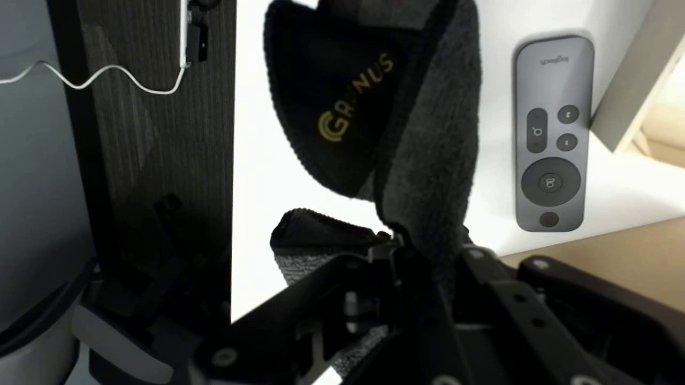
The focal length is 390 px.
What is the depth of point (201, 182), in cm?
140.4
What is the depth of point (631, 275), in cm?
25.2
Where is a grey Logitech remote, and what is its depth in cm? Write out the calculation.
Position in the image: (554, 134)
Edges: (546, 232), (554, 37)
Size in the image = sqrt((554 - 546)^2 + (232 - 37)^2) = 195 px
Actual size: about 14.3 cm
Distance = focal length * actual size / size in the image = 390 * 14.3 / 195 = 28.6 cm
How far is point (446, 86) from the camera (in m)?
0.12
